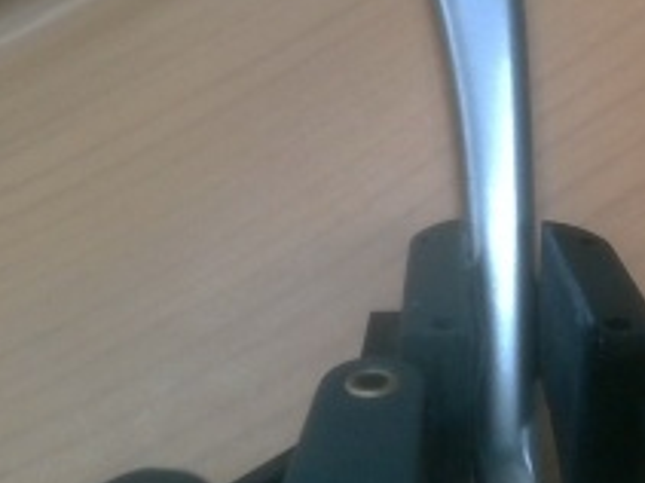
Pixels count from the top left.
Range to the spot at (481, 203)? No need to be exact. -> The spot at (481, 203) sits about 4 in away.
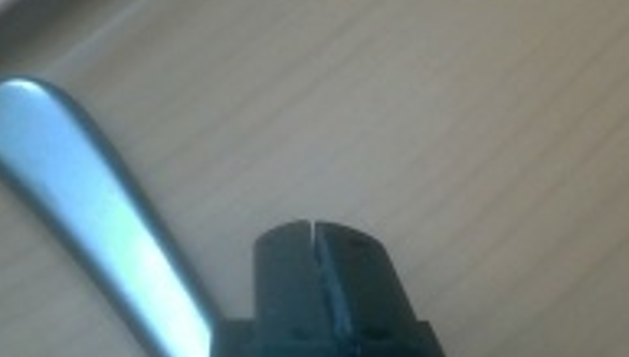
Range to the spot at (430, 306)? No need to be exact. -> The spot at (430, 306) sits about 5 in away.
